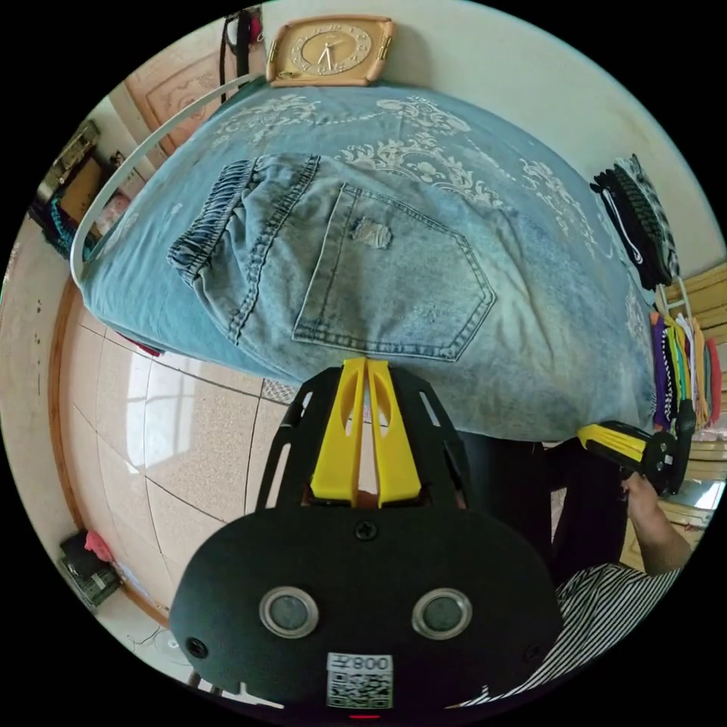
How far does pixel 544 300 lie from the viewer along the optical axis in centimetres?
27.1

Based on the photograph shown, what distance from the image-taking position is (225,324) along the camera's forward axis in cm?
20.9

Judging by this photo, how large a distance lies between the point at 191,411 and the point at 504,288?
1303mm

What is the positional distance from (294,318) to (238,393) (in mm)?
871

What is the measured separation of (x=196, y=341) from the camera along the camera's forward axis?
9.85 inches

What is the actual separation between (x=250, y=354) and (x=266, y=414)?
0.771 metres

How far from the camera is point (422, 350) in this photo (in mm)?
235

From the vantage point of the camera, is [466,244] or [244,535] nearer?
[244,535]

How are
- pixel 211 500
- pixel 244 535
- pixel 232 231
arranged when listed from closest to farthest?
1. pixel 244 535
2. pixel 232 231
3. pixel 211 500

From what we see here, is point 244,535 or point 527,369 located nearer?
point 244,535

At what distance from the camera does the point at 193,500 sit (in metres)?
0.835

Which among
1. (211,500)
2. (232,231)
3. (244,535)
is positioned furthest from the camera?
(211,500)

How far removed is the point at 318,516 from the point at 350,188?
1.113ft

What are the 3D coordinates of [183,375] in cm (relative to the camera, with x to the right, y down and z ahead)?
(-95.4, 2.8, 87.6)

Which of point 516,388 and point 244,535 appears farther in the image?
point 516,388

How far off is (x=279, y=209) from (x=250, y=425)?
36.33 inches

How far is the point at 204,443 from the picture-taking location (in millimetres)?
868

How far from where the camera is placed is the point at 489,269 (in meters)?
0.256

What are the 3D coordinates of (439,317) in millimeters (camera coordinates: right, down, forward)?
(89, -64, 244)

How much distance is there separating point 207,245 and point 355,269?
193 millimetres

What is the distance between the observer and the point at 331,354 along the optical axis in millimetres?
220

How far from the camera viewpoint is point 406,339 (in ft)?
0.778

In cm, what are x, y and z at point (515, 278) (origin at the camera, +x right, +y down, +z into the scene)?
(22.2, -13.7, 25.2)
